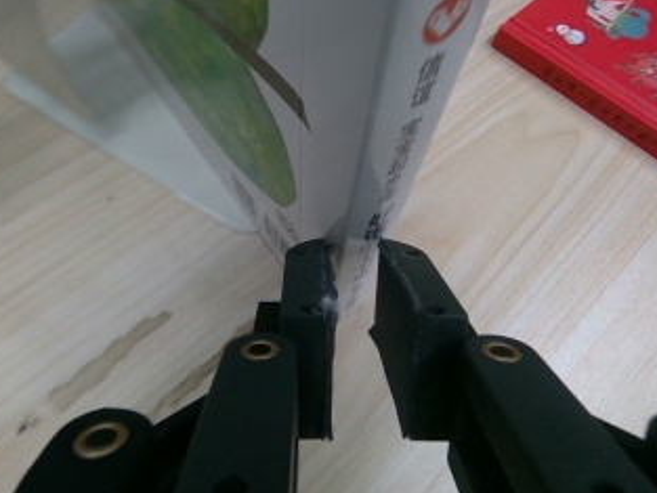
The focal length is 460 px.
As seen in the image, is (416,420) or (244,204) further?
(244,204)

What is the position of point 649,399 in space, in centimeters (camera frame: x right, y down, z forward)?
(10.5, 5.0, 15.2)

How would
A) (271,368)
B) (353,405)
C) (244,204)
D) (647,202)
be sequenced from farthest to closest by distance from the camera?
(647,202) → (244,204) → (353,405) → (271,368)

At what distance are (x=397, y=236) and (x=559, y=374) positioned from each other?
0.234 ft

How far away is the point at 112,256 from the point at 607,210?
0.19 m

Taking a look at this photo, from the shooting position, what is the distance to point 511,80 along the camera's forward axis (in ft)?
0.69

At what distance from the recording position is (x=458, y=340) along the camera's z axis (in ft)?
0.25

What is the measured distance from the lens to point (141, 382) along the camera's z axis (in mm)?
143

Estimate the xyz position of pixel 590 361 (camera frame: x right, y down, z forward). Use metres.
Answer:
(0.089, 0.039, 0.156)

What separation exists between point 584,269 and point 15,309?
0.664 feet

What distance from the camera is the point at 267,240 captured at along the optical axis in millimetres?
161

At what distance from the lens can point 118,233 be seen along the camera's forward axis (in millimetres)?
164

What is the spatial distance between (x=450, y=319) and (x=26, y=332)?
0.14 metres

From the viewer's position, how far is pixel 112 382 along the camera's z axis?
5.59 inches

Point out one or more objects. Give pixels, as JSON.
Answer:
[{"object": "white book", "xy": [393, 122]}]

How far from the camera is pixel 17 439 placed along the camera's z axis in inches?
5.24

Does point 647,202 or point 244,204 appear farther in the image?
point 647,202

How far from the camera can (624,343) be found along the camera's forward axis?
0.16 m
